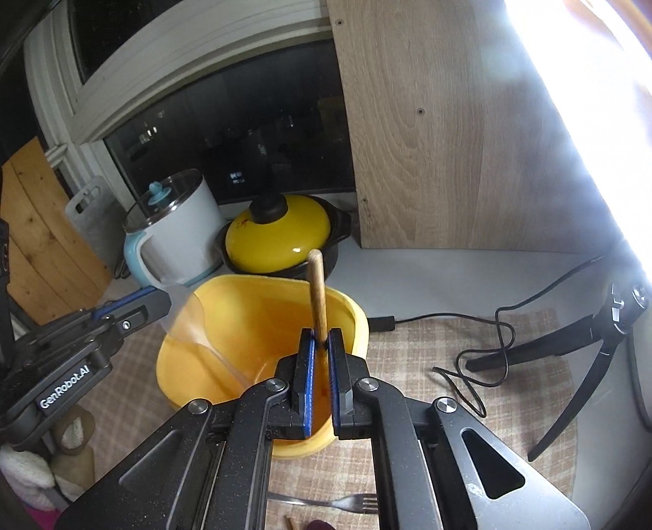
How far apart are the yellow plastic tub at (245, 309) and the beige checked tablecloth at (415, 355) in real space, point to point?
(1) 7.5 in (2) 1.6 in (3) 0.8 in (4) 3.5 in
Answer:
(1)
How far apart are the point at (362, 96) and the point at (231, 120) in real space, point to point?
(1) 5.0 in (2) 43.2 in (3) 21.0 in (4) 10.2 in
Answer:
(4)
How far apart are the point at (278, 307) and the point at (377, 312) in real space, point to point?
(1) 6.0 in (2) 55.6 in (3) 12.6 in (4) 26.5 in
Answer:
(1)
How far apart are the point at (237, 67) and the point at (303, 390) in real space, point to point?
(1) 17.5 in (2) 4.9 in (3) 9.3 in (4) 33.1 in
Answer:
(1)
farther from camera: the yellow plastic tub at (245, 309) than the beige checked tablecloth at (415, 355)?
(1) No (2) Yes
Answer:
(1)
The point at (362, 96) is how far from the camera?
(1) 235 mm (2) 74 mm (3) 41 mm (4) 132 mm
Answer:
(1)
